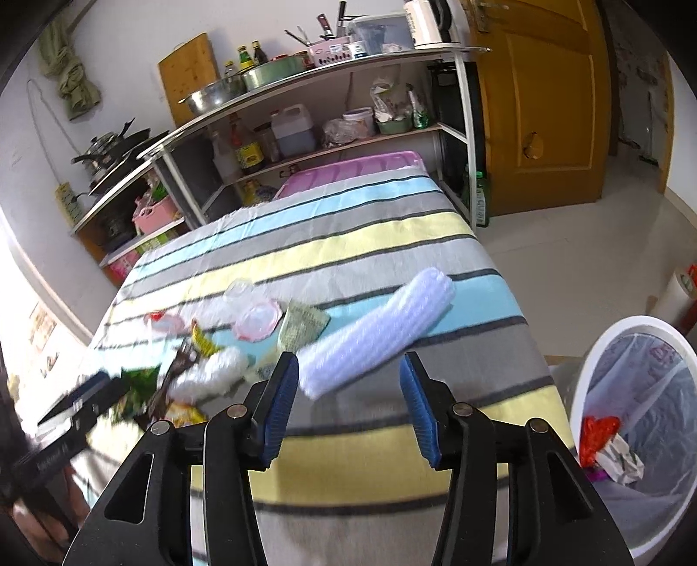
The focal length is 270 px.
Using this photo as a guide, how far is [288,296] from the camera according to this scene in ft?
0.795

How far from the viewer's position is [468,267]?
208mm

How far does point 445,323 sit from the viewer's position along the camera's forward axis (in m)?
0.179

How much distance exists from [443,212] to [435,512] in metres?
0.273

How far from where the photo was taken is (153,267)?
1.300 ft

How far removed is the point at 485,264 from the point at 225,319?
0.246 meters

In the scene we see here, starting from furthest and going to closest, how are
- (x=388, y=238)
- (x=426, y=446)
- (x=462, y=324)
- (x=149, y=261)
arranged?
(x=149, y=261) > (x=388, y=238) > (x=462, y=324) > (x=426, y=446)

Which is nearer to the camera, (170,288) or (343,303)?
(343,303)

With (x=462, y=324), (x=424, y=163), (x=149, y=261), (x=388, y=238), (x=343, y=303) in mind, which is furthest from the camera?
(x=424, y=163)

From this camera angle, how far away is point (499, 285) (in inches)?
7.42

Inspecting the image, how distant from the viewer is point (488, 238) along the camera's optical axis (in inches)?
37.63

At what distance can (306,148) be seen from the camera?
0.987m

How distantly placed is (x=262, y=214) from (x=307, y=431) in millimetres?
326

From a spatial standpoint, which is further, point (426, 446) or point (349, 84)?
point (349, 84)

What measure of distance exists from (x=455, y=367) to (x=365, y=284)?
4.10 inches

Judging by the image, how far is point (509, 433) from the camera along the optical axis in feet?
0.218

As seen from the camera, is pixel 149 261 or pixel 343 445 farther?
pixel 149 261

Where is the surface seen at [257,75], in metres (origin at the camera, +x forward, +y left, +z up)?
(0.607, 0.284, 0.689)

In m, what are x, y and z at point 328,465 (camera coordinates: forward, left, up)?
(0.134, 0.011, -0.101)

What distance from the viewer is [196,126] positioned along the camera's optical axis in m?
0.651

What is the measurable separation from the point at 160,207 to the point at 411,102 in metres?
1.045

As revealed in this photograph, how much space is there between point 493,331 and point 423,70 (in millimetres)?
1229

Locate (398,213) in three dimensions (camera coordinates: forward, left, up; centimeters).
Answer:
(28.9, -5.8, 8.9)
